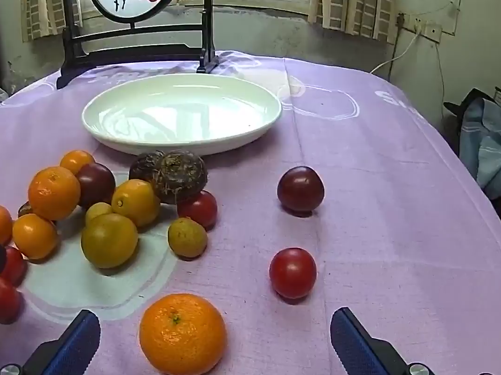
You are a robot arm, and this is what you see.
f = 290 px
### Which is further off, the white plate at x=203, y=114 or the orange at x=182, y=330?
The white plate

### Tell me the width of the dark purple tomato at x=299, y=187 in the real world.
Around 3.9 centimetres

### How far away does the dark purple tomato at x=299, y=187 sit from the point where this was shot?
Around 22.5 centimetres

